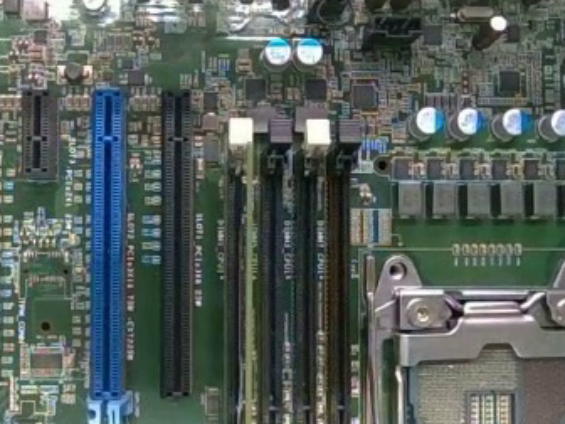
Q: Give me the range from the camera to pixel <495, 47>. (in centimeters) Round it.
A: 22 cm.
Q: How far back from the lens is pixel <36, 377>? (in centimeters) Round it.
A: 19 cm.
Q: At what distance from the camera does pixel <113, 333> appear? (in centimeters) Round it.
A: 19 cm.
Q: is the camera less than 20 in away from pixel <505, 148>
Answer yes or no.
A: Yes.
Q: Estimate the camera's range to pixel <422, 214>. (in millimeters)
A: 209 mm.
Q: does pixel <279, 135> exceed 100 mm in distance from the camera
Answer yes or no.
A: Yes.
